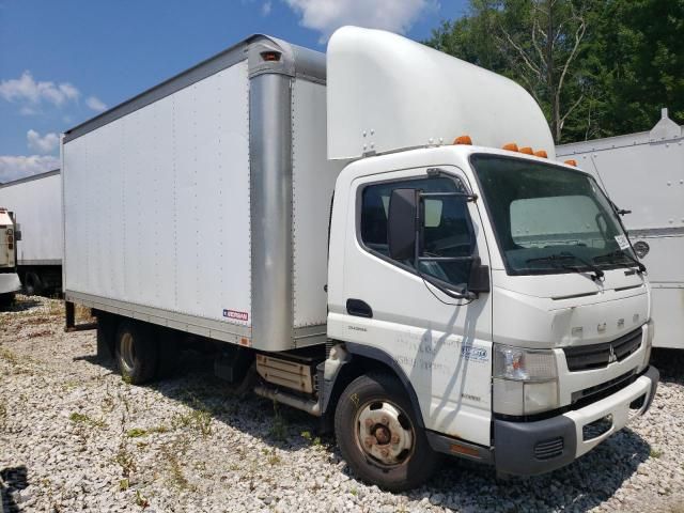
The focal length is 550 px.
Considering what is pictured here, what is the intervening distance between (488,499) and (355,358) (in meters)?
1.38

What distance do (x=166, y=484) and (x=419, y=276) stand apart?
268 cm

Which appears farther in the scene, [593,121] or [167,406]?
[593,121]

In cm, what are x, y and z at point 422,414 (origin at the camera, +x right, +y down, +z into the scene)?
(54, 106, 368)

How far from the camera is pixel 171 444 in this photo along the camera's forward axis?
206 inches

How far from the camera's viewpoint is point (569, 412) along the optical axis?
3.37 metres

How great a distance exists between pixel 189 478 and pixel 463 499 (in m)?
2.21

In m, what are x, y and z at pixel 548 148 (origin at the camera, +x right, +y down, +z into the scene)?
(1.80, -0.94, 4.77)

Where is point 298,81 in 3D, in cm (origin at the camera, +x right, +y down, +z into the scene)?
(-36, -147, 462)

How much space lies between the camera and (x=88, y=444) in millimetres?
5266

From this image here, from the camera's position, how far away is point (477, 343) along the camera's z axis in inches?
133

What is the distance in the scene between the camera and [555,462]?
3232mm

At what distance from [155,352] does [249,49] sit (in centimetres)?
406

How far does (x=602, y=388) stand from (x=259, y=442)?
10.1 feet

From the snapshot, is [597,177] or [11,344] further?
[11,344]

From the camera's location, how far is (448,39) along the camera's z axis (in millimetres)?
33156

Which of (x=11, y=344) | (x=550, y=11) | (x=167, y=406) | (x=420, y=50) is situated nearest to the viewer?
(x=420, y=50)

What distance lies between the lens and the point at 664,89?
17.9 m

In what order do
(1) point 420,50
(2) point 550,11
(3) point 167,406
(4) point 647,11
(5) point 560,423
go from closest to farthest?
(5) point 560,423
(1) point 420,50
(3) point 167,406
(4) point 647,11
(2) point 550,11

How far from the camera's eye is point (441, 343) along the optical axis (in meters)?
3.57

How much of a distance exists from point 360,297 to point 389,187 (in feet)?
2.73

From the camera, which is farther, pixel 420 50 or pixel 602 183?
pixel 602 183

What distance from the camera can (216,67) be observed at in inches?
200
